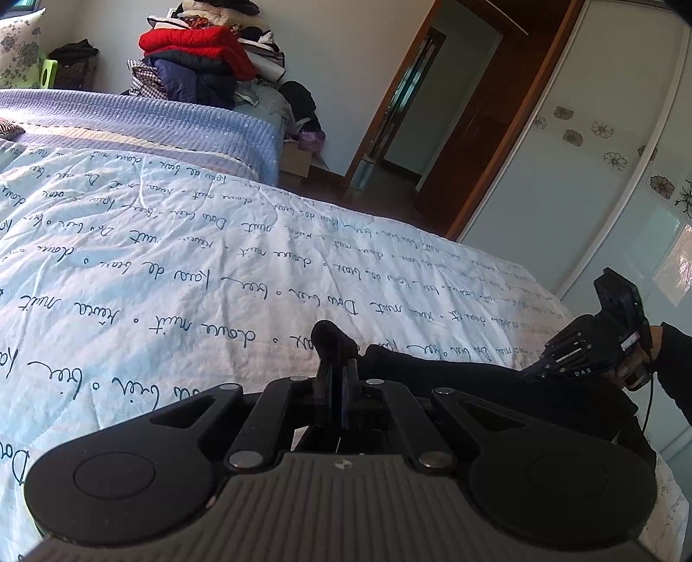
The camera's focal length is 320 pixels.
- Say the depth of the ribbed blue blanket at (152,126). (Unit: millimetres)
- About 688 millimetres.
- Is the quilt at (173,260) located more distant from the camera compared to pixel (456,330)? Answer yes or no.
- No.
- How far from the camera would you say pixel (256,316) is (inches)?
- I'd estimate 11.5 inches.
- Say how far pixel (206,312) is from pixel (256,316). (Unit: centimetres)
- I get 4.8 centimetres.
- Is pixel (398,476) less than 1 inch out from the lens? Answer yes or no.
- No.
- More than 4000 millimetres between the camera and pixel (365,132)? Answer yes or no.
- No.
